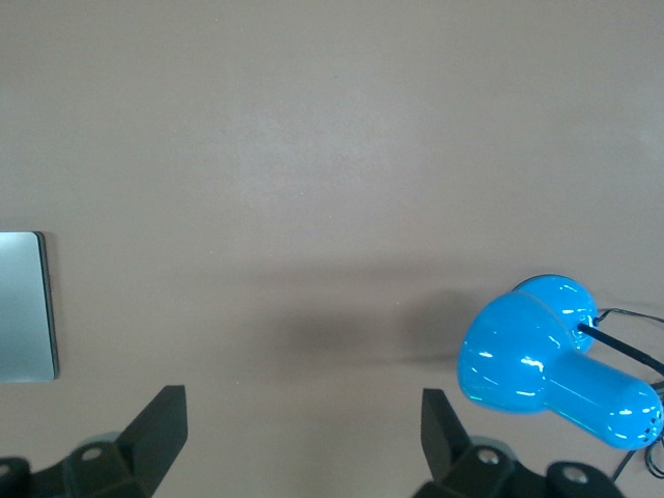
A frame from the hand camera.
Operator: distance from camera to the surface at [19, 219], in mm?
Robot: ~540mm
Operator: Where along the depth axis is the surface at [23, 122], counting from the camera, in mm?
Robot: ~525mm
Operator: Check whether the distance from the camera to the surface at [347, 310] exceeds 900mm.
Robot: no
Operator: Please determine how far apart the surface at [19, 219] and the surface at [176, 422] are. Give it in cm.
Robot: ~55.5cm
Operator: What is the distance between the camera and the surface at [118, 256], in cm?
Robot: ~55.0cm
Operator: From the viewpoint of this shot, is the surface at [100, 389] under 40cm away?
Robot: no
